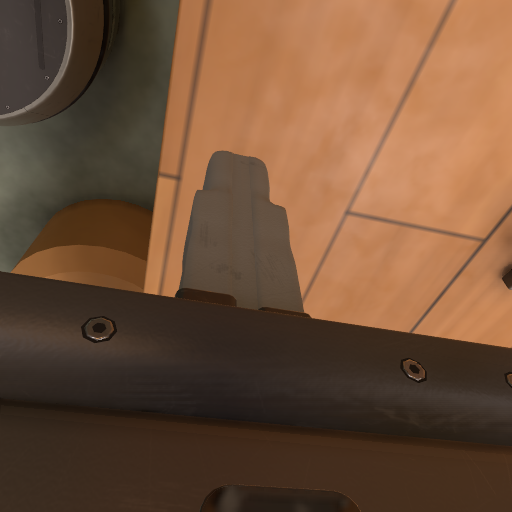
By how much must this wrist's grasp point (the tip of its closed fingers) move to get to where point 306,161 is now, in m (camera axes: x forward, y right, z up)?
(0.119, 0.041, 0.034)

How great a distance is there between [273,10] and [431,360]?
0.20 m

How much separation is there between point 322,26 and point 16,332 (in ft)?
0.72

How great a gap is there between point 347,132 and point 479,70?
0.08m

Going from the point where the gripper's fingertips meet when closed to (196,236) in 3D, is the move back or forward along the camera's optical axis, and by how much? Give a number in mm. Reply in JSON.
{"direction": "back", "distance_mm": 49}

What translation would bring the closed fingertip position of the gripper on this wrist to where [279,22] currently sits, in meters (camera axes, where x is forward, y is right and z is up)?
(0.064, 0.020, 0.094)

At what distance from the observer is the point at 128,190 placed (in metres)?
1.27

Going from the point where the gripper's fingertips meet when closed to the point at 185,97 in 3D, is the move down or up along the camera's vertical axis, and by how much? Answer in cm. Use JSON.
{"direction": "up", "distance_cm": 6.4}

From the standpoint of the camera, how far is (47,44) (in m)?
0.76

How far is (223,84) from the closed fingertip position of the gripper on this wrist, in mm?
110

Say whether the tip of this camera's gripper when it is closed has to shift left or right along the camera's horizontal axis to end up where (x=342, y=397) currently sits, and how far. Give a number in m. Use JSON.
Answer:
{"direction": "right", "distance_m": 0.021}

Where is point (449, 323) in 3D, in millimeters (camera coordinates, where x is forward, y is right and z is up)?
(390, 185, -64)

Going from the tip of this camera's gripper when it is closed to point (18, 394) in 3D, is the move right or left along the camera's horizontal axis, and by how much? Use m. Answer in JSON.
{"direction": "left", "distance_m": 0.021}

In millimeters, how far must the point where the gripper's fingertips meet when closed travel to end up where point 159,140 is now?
1091

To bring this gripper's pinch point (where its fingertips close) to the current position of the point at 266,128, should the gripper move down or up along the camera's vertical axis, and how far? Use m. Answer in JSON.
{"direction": "up", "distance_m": 0.050}

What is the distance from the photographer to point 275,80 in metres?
0.23

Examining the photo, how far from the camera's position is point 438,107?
0.815 ft

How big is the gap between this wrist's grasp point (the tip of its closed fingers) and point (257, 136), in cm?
11.6

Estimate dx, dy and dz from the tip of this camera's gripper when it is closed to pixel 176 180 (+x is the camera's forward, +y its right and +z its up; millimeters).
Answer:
(124, -45, 22)

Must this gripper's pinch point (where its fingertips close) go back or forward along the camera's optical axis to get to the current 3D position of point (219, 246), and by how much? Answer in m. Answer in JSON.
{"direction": "back", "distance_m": 0.050}
